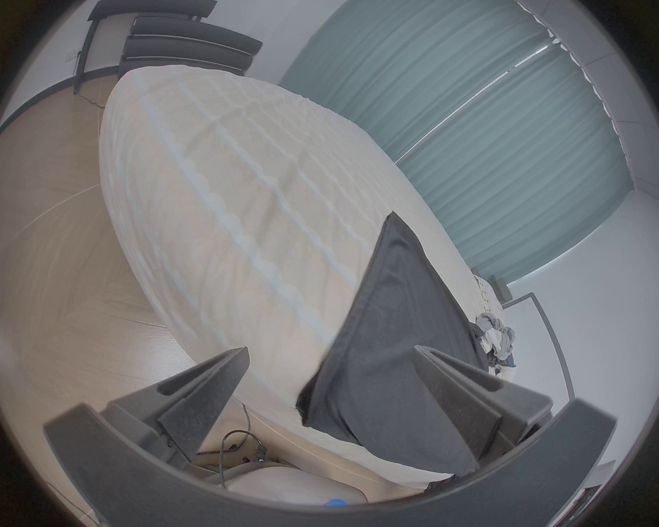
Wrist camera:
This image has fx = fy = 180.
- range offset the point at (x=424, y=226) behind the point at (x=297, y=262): 50.1 cm
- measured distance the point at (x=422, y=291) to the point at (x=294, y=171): 31.5 cm
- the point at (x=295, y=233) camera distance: 18.7 cm
